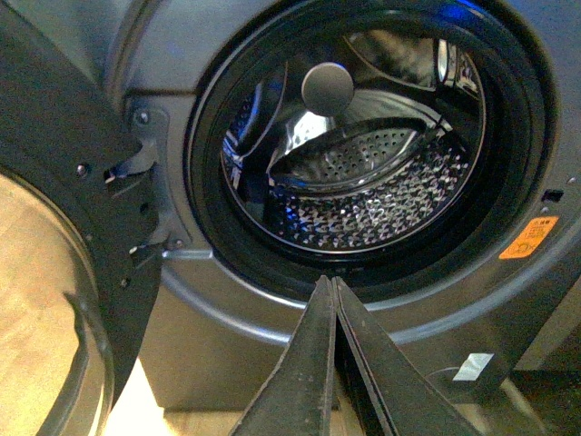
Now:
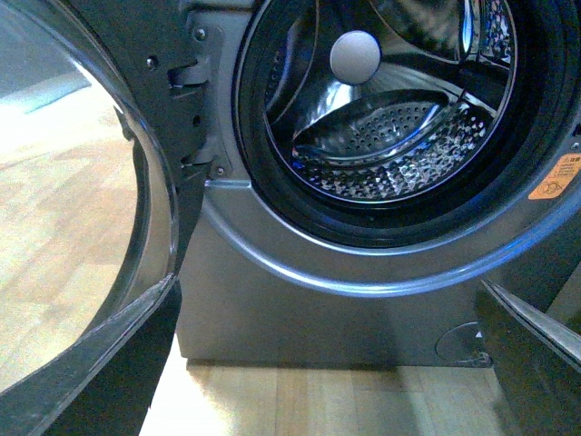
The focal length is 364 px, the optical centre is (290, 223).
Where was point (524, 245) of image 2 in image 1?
[497, 300]
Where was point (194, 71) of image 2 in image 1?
[138, 158]
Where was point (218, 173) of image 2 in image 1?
[176, 245]
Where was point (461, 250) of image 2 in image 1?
[434, 305]
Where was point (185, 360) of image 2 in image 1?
[162, 408]
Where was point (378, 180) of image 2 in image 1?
[356, 209]
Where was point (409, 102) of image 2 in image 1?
[386, 129]
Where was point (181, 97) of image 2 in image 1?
[122, 192]
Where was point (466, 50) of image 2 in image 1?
[442, 76]
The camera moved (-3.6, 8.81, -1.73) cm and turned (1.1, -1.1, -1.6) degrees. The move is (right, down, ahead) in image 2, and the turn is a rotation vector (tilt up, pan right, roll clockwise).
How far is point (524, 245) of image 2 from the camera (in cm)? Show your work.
Match in image 1: (497, 300)
Lens distortion: small
With the camera's turn undone = (497, 300) rotated by (-1.1, 1.1, 1.6) degrees = (505, 314)
Parallax in y = 314 - 245 = 69 px
Pixels from centre = 314 - 223 = 91 px
Depth = (focal length × move down - pixels from centre × move ahead) / parallax = (364 × 8.81 - 91 × (-1.73)) / 69 = (3206.84 - (-157.43)) / 69 = 3364.27 / 69 = 48.8 cm
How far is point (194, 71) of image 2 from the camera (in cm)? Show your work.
Match in image 1: (138, 158)
Lens distortion: small
With the camera's turn undone = (138, 158) rotated by (-1.1, 1.1, 1.6) degrees = (148, 162)
Parallax in y = 162 - 71 = 91 px
Pixels from centre = 162 - 223 = -61 px
Depth = (focal length × move down - pixels from centre × move ahead) / parallax = (364 × 8.81 - (-61) × (-1.73)) / 91 = (3206.84 - 105.53) / 91 = 3101.31 / 91 = 34.1 cm
